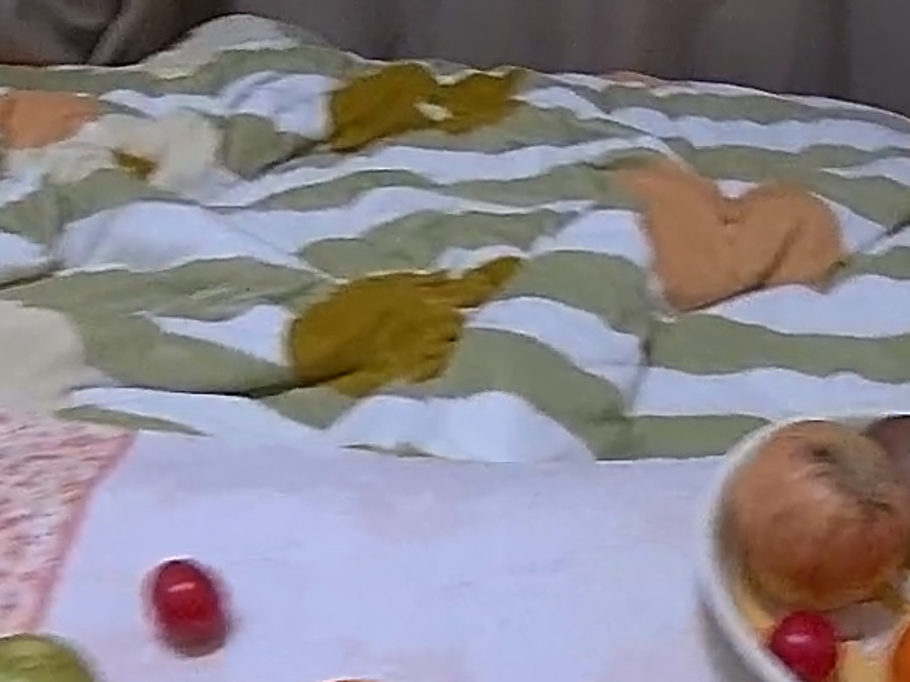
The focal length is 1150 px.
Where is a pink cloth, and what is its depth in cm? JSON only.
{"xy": [504, 608], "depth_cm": 44.1}
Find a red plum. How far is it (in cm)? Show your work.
Location: (187, 604)
Endpoints: (176, 559), (198, 655)
Apparent span = √((198 - 176)² + (655 - 559)²) = 98 px
True span ≈ 3.7 cm
Distance from the camera = focal length · true span / apparent span = 1150 · 3.7 / 98 = 43.4 cm
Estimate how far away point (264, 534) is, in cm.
47.9
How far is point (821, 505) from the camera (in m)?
0.387
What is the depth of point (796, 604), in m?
0.409
